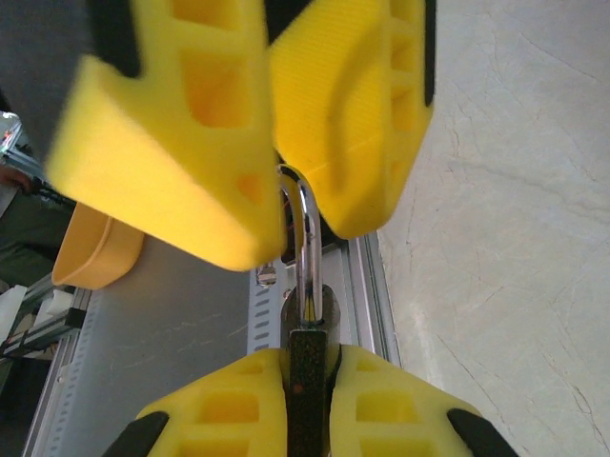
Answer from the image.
Which is nearer to us in this shot, the point at 402,314 or the point at 431,115?
A. the point at 431,115 B. the point at 402,314
Answer: A
What is the true 3D distance from the point at 353,315 to the point at 545,145?
A. 9 cm B. 4 cm C. 18 cm
Answer: C
Does the gap between the lens and the point at 552,169 exceed 50 cm?
A. No B. Yes
Answer: A
Assess if the point at 545,145 is at a larger distance from the camera than the point at 126,139.
A. No B. Yes
Answer: B
For this image, determine the depth of the point at 16,150.
A. 114 cm B. 71 cm C. 296 cm D. 184 cm
Answer: C
How far is the point at 353,315 from where the picture was taken?
A. 21 cm B. 41 cm C. 57 cm D. 29 cm
Answer: D
